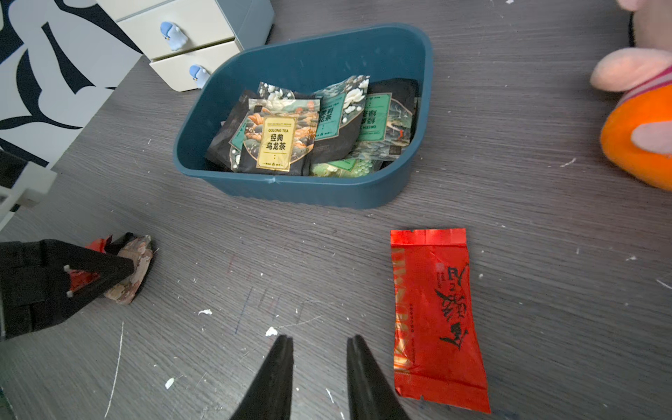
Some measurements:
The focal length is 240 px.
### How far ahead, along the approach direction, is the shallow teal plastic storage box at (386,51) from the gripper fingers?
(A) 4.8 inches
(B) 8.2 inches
B

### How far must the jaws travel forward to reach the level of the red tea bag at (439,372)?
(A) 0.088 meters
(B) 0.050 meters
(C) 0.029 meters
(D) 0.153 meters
C

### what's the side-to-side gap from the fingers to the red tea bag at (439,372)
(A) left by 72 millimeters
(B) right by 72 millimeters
B

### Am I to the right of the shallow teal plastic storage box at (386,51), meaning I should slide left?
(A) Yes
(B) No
B

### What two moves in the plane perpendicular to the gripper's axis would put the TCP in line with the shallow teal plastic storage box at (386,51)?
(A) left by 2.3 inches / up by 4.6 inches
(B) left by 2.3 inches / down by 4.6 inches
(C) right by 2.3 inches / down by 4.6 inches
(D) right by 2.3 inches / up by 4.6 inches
D

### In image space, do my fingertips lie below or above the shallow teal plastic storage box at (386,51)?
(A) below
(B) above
A

